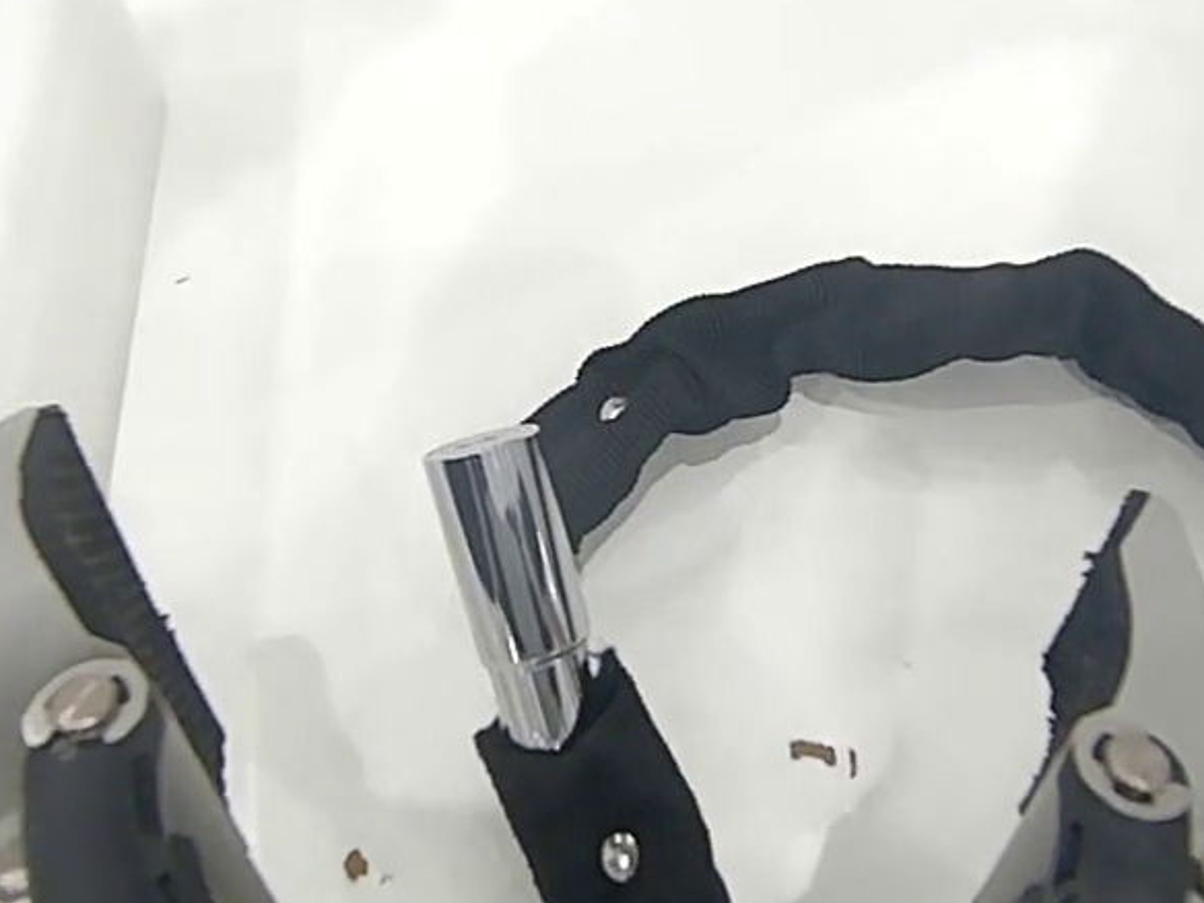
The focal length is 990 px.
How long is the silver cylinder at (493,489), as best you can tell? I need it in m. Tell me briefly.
Along its longest axis, the silver cylinder at (493,489) measures 0.049 metres.
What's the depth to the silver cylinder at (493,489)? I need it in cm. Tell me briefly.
The silver cylinder at (493,489) is at a depth of 14.7 centimetres.
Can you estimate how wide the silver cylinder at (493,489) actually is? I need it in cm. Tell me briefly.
The silver cylinder at (493,489) is approximately 1.8 centimetres in width.
